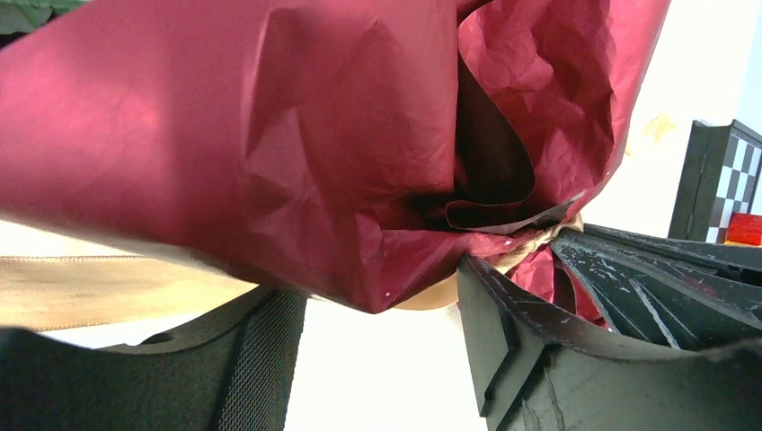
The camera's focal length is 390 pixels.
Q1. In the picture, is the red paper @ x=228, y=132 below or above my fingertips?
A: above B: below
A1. A

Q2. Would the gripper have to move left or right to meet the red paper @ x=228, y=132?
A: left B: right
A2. A

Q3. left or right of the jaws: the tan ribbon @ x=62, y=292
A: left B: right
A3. A

